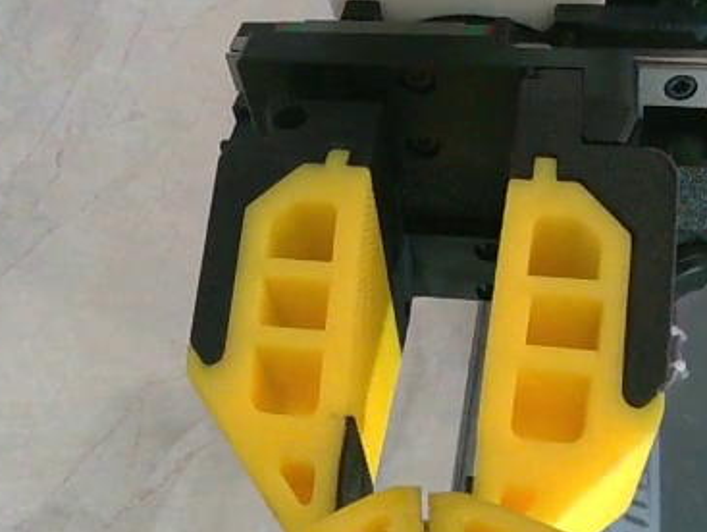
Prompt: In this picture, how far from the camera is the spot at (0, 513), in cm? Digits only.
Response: 31

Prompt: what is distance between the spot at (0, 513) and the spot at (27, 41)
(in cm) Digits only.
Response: 24

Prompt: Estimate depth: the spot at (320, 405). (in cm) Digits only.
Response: 11

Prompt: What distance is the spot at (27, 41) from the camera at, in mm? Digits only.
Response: 413

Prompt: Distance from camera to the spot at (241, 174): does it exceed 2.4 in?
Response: Yes.

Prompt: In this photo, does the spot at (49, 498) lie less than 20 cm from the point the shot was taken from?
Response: No.

